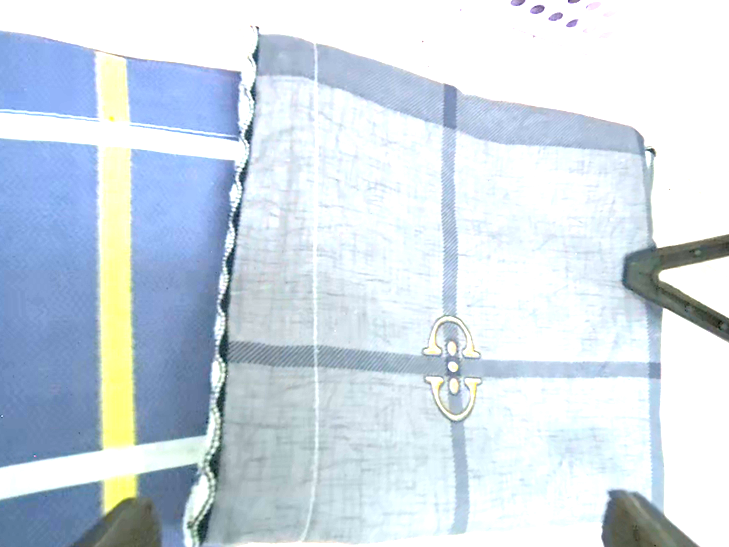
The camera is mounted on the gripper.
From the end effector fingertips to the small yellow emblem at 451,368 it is 4.7 inches.
